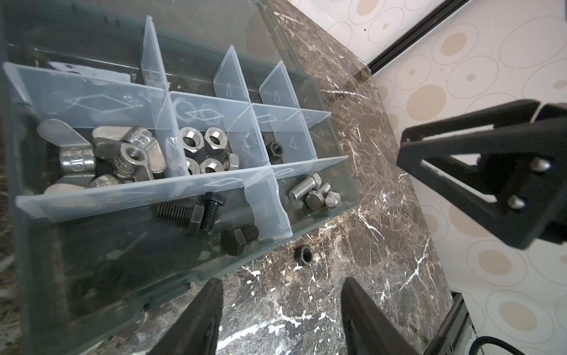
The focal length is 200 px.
Someone facing the camera is told to glance toward the marble at (375, 244). With 12 o'clock straight ahead, should they glance nearer 3 o'clock or 9 o'clock?
Answer:
9 o'clock
For a narrow frame that holds only half the photo, left or right, which half should go in so the marble at (375, 244) is included?
Answer:
right
Which of the marble at (375, 244) or the black nut at (304, 253) could the wrist camera touch with a longer straight move?
Answer:
the marble
